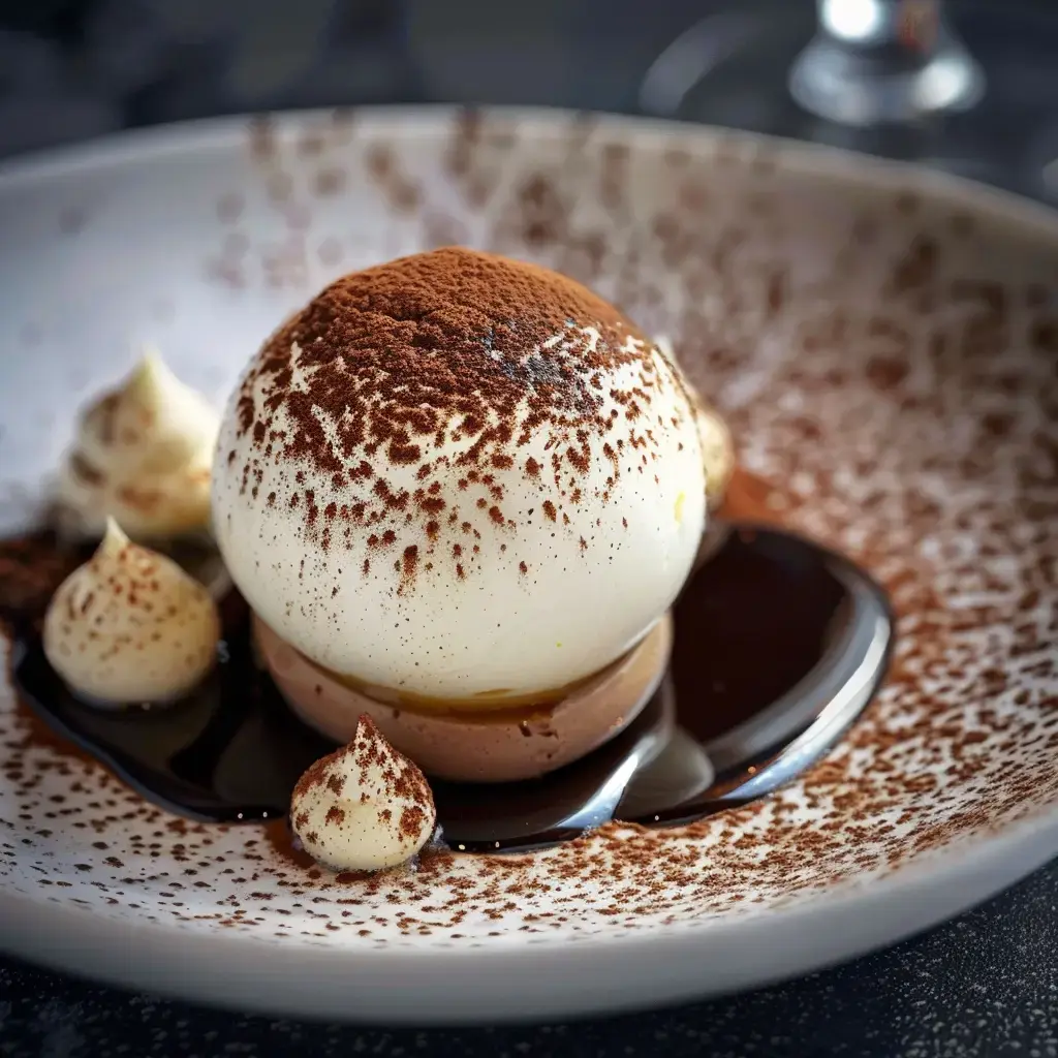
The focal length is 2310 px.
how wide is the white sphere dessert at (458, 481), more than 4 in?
no
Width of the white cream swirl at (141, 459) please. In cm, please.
3
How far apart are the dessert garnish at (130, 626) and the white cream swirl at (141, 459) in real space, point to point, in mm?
43
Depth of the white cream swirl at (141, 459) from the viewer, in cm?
37
